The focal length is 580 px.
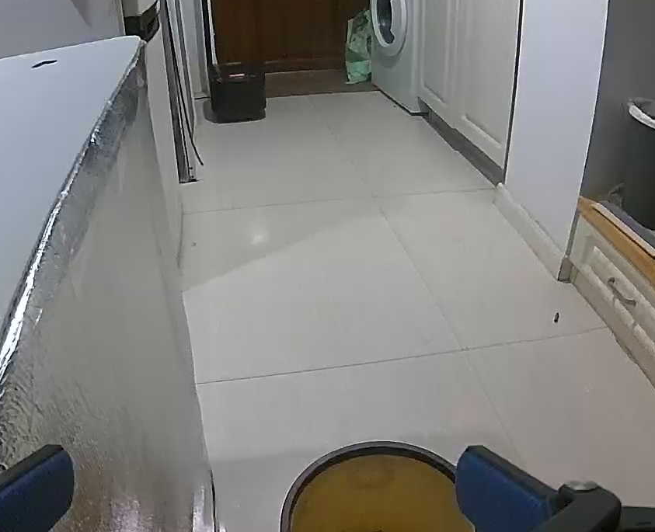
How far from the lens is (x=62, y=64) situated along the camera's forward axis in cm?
50.1

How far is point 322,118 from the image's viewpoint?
2.591 metres

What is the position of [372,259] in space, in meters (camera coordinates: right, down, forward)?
(0.123, -0.017, 1.586)

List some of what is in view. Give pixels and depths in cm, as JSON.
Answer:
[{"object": "small round bin", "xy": [380, 524], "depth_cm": 79.6}]

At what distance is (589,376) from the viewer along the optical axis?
1.198 metres

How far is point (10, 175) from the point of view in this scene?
0.264 meters

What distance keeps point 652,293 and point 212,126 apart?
1963 millimetres

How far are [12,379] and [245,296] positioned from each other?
1299mm

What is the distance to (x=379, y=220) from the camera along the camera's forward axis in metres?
1.771

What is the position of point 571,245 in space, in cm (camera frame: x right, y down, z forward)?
(65.3, -6.5, 145.6)

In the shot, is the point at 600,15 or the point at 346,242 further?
the point at 346,242

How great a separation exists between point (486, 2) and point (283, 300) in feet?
3.978

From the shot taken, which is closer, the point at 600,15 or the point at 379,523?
the point at 379,523

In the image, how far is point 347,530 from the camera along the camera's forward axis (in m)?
0.793

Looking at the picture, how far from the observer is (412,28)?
2.400m

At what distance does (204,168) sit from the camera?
6.961 ft

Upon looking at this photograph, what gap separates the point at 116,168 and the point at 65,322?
154 mm

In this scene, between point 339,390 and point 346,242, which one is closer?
point 339,390
